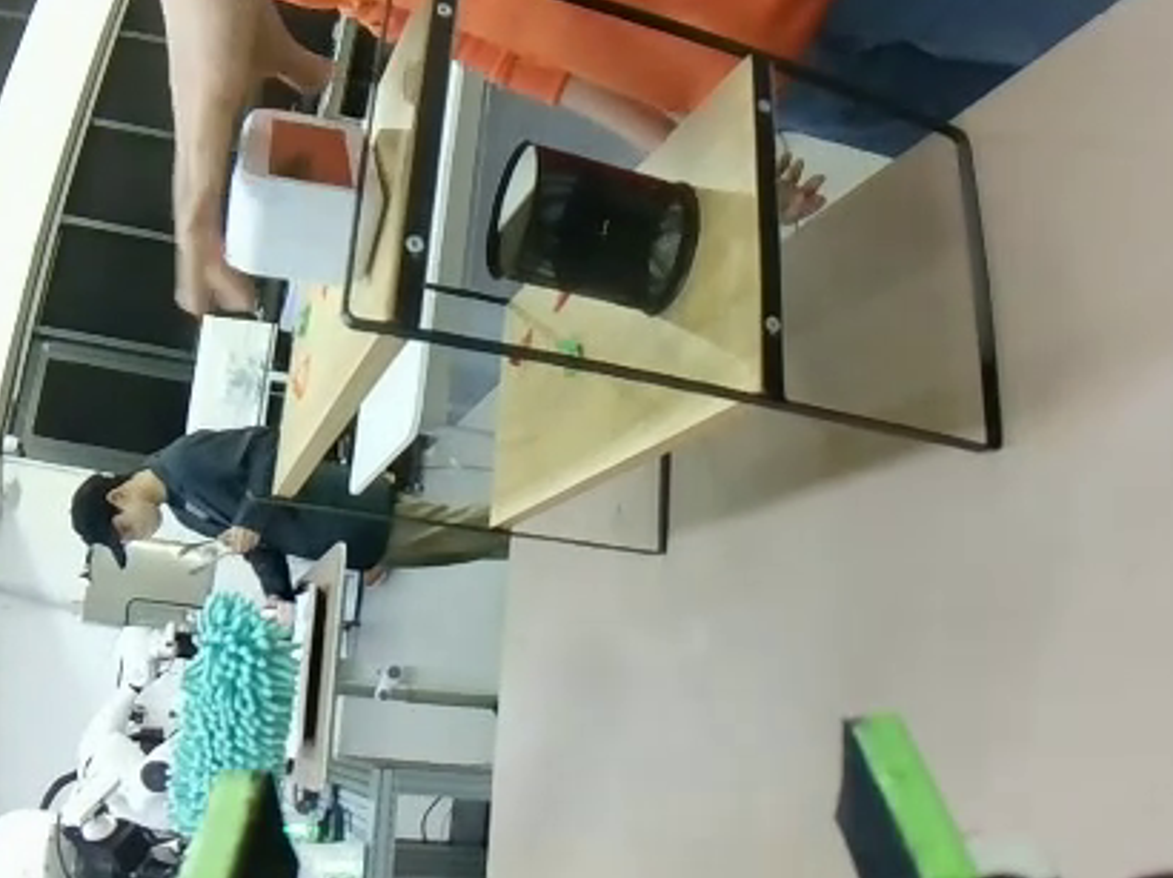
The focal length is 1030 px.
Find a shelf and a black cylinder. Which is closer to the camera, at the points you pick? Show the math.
Shelf: pixel (582, 418), depth ≈ 68.4 cm
Black cylinder: pixel (593, 224), depth ≈ 56.2 cm
Compare the depths: 56.2 < 68.4
Closer: black cylinder
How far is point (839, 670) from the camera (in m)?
0.63
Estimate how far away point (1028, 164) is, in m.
0.53
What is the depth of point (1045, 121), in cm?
51.9
